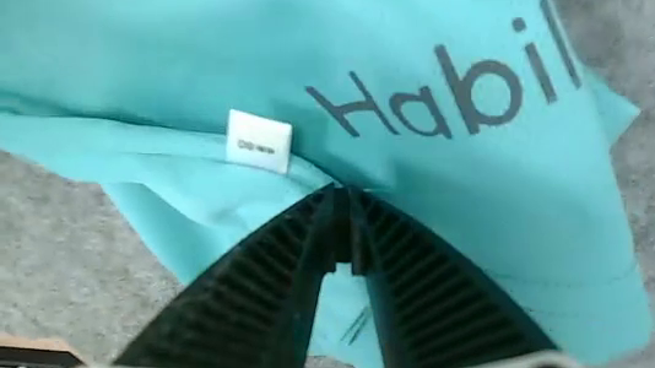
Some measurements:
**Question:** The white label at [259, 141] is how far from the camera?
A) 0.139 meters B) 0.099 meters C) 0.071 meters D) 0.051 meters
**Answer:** A)

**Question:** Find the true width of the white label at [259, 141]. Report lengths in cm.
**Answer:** 1.6 centimeters.

